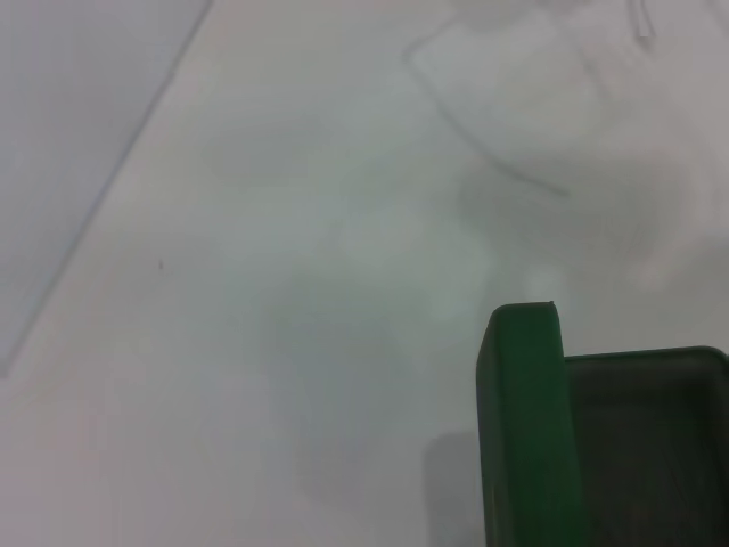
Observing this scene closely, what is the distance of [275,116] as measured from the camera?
0.411 meters

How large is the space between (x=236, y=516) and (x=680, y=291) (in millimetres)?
214

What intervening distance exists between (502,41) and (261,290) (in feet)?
0.613

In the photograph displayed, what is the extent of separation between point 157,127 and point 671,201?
30.0 centimetres

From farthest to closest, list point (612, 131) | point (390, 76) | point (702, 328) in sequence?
1. point (390, 76)
2. point (612, 131)
3. point (702, 328)

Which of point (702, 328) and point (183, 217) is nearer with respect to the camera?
point (702, 328)

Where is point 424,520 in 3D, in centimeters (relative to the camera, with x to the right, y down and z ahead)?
(2.8, 9.9, 28.4)

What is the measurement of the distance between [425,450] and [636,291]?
0.367ft

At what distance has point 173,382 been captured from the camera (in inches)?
13.91

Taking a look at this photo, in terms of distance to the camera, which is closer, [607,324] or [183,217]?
[607,324]

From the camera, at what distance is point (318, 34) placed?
432mm

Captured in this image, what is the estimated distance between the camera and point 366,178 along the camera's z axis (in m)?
0.367

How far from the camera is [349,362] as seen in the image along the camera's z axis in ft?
1.066

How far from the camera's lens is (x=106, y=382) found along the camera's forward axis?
1.206 ft

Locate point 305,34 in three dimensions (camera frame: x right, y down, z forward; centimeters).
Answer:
(-3.2, -15.2, 43.6)

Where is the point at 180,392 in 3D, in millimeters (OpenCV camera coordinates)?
(-88, 58, 349)

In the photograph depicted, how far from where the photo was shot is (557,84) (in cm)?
35.3

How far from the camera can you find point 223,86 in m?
0.437

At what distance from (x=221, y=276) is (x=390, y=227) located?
0.095 meters

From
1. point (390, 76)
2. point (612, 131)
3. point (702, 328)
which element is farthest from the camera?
point (390, 76)

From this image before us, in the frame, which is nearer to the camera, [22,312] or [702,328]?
[702,328]

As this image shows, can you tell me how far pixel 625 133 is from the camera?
329mm

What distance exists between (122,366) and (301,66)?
20.5 centimetres
